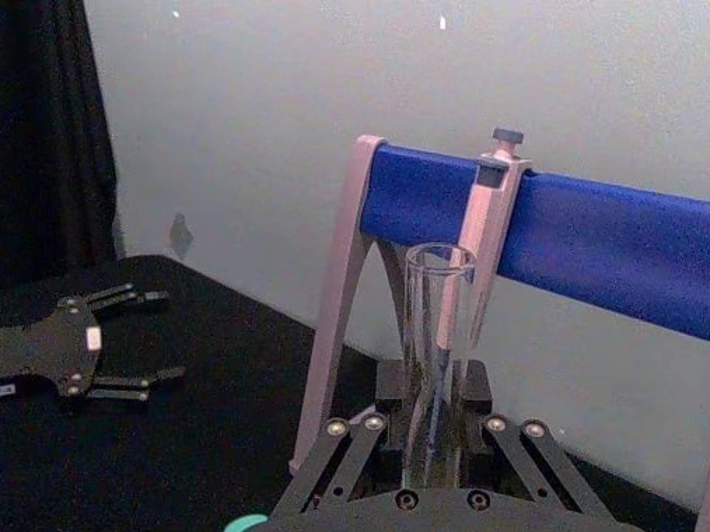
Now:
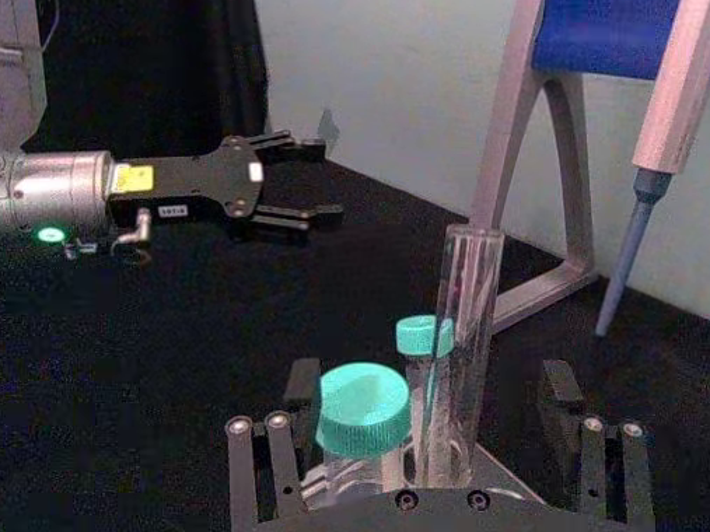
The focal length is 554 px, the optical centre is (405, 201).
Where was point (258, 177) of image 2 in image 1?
[96, 344]
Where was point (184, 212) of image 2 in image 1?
[11, 390]
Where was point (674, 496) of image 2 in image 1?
out of view
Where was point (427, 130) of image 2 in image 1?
[279, 246]
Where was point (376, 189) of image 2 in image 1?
[228, 300]
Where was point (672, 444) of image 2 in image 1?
out of view
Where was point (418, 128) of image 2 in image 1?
[269, 242]
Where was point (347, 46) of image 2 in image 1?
[200, 158]
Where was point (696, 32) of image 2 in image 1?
[478, 240]
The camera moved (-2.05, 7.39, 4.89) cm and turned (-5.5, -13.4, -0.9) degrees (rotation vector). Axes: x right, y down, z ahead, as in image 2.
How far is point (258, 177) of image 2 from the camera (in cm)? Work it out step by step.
Match in image 1: (96, 344)
Lens distortion: small
Corrected for the turn = (96, 344) rotated by (5.5, 13.4, 0.9) degrees = (251, 275)
Shift in y = 275 - 177 = 98 px
Pixels from centre = 275 - 201 = 74 px
Depth = (focal length * move down - pixels from centre * move ahead) / shift = (554 * 7.39 - 74 * 4.89) / 98 = (4094.06 - 361.86) / 98 = 3732.2 / 98 = 38.1 cm
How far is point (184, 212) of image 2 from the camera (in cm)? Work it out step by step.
Match in image 1: (11, 390)
Lens distortion: small
Corrected for the turn = (11, 390) rotated by (5.5, 13.4, 0.9) degrees = (186, 309)
Shift in y = 309 - 212 = 97 px
Pixels from centre = 309 - 201 = 108 px
Depth = (focal length * move down - pixels from centre * move ahead) / shift = (554 * 7.39 - 108 * 4.89) / 97 = (4094.06 - 528.12) / 97 = 3565.94 / 97 = 36.8 cm
